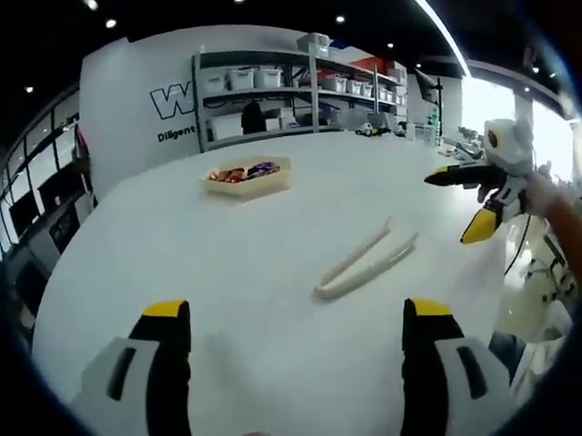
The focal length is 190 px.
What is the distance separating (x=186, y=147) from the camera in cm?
211.3

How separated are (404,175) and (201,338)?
0.494m

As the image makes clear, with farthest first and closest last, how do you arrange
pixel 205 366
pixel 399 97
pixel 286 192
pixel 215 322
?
1. pixel 399 97
2. pixel 286 192
3. pixel 215 322
4. pixel 205 366

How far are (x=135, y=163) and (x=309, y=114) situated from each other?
2713 millimetres

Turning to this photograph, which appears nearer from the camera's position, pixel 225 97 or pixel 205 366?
pixel 205 366

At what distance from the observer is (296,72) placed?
2415mm

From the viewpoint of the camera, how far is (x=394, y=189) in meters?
0.338

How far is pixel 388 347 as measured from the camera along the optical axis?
10.3 centimetres

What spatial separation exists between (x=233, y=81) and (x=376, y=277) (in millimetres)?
2194

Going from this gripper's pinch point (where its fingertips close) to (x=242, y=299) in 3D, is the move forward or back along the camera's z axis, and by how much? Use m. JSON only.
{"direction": "forward", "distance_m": 0.030}

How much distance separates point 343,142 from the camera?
86.1 centimetres

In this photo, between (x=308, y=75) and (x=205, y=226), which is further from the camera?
(x=308, y=75)

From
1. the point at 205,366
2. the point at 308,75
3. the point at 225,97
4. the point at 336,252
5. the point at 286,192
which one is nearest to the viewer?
the point at 205,366

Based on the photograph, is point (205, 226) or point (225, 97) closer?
point (205, 226)

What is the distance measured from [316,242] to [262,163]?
0.812ft

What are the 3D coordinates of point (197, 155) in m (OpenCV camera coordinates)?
(-0.504, -0.322, 0.866)

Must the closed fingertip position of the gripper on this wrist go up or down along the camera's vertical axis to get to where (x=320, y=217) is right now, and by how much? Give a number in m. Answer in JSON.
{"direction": "up", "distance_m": 0.051}

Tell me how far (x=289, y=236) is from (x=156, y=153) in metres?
2.555

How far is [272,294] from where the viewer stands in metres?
0.159

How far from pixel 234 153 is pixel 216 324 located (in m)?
0.735

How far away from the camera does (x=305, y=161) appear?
541mm

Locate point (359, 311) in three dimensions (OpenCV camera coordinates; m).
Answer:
(0.052, 0.075, 0.136)

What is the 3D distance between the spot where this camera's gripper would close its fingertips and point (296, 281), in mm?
47

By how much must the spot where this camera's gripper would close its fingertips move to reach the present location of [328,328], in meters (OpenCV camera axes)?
(0.028, 0.033, 0.002)

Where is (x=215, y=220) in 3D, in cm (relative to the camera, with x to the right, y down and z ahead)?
(-12.2, 0.4, 27.8)

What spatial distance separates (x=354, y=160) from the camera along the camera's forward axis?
538 millimetres

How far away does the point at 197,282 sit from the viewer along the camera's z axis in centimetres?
17.0
